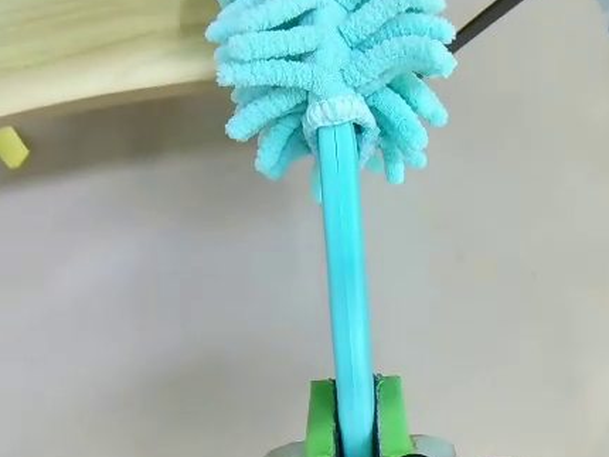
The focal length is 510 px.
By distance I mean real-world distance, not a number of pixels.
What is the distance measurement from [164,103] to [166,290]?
137mm

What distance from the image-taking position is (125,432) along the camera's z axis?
324mm

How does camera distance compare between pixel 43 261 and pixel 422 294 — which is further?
pixel 422 294

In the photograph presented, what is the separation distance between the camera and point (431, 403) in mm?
391

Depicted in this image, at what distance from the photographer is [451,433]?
0.39 meters

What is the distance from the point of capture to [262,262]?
0.37 m

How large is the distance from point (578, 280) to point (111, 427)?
0.43 metres

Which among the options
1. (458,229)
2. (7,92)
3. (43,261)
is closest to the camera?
(7,92)

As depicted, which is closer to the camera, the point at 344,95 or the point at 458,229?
the point at 344,95

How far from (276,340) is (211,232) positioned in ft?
0.30

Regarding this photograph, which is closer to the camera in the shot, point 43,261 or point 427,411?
point 43,261

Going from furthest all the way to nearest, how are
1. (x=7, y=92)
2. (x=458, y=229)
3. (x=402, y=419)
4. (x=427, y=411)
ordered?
(x=458, y=229)
(x=427, y=411)
(x=7, y=92)
(x=402, y=419)

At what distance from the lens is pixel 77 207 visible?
0.34 meters

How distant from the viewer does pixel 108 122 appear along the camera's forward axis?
0.35 meters

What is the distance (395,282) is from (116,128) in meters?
0.24

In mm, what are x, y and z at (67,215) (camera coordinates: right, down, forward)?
(-166, -11, 335)

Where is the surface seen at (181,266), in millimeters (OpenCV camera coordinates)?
(-86, 26, 353)

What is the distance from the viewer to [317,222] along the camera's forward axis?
385 millimetres

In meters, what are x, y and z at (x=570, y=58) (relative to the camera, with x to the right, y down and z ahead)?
(0.289, -0.192, 0.494)

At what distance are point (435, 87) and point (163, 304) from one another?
29.1cm

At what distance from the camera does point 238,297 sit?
1.184 feet

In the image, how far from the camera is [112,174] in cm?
34.7

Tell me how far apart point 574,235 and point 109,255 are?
16.47 inches
